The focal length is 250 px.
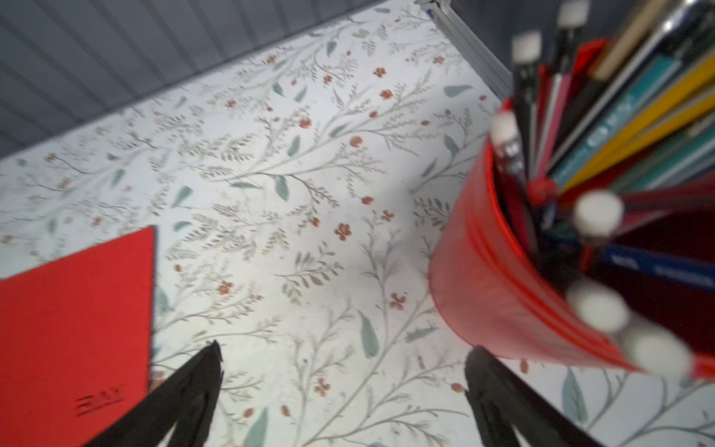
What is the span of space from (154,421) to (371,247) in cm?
19.1

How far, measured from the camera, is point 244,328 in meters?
0.229

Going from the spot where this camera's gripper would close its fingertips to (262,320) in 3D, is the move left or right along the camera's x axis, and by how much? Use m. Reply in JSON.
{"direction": "left", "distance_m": 0.075}

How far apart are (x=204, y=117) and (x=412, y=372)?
1.280 feet

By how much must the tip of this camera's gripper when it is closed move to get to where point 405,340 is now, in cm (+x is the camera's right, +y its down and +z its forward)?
(4.9, 4.2, 10.7)

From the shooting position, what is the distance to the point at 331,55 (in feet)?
1.192

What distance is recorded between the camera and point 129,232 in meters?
0.300

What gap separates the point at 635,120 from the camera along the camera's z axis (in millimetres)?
95

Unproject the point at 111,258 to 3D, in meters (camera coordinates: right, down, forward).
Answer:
(-0.269, 0.043, 0.288)

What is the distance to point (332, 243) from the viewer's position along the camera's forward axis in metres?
0.247

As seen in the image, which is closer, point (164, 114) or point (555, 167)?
point (555, 167)

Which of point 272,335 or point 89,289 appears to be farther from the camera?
point 89,289

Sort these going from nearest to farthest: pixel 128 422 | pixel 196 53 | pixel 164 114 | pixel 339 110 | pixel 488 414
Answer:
pixel 128 422 → pixel 488 414 → pixel 339 110 → pixel 164 114 → pixel 196 53

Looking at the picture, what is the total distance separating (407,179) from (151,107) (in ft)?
1.353

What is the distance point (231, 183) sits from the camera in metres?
0.302

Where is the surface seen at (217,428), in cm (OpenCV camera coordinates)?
(-10.3, 15.8, 20.1)

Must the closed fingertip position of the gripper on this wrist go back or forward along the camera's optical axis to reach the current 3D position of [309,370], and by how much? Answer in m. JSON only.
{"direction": "forward", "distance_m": 0.112}

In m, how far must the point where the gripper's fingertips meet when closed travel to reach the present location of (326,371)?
0.128

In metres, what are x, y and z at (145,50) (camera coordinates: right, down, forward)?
(-0.311, -0.245, 0.389)

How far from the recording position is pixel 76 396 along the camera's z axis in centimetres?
23.0

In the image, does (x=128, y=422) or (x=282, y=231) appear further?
(x=282, y=231)

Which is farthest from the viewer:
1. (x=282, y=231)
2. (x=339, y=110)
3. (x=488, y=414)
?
(x=339, y=110)

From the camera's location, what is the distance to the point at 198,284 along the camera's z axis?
25.6 cm

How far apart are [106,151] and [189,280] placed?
26.9 cm

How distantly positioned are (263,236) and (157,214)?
0.486ft

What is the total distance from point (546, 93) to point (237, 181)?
0.958 feet

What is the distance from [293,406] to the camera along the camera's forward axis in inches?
7.79
